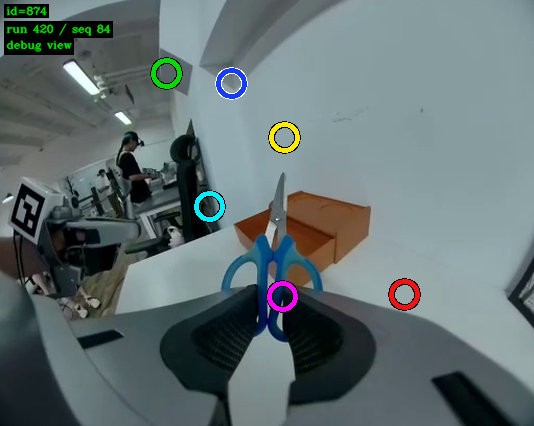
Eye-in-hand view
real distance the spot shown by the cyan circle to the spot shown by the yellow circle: 931 mm.
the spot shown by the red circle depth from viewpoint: 209 mm.
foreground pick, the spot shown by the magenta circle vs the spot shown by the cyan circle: The spot shown by the magenta circle.
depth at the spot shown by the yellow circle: 549 mm.
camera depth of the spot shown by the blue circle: 698 mm.
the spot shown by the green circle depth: 690 mm.
